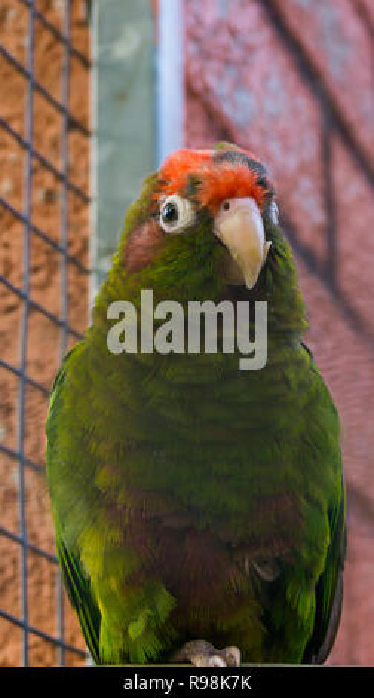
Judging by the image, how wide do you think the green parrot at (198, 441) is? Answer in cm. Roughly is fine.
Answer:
Around 8 cm, I'd say.
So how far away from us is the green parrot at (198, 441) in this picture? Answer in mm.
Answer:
I'd say 368 mm.
